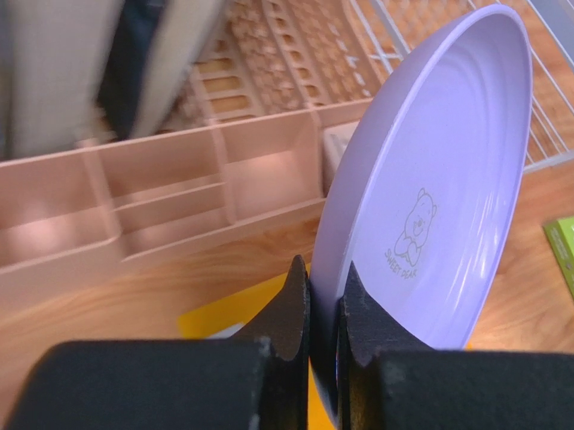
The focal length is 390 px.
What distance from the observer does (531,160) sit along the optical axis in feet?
1.596

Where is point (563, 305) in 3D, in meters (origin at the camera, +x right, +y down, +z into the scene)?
(0.324, 0.106, 0.418)

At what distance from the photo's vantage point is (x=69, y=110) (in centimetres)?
23.3

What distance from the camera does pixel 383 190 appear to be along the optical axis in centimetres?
15.3

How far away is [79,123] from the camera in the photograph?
0.249 meters

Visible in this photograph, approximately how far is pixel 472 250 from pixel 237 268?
0.198 meters

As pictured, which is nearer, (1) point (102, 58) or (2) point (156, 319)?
(1) point (102, 58)

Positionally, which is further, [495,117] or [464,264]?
[464,264]

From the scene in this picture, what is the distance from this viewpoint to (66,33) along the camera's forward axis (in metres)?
0.186

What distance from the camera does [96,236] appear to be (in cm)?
31.8

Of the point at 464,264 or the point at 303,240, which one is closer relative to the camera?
the point at 464,264

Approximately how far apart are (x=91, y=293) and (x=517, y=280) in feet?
1.386

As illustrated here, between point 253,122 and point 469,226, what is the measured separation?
0.560 feet

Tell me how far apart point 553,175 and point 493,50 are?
0.433 meters

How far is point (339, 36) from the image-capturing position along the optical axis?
381mm

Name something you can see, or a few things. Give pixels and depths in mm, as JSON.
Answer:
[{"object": "counter", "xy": [121, 313], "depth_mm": 307}, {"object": "lavender plate", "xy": [431, 179], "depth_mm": 178}]

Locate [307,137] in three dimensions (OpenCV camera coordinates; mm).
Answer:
(18, -65, 327)

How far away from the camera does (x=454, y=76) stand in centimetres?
15.6
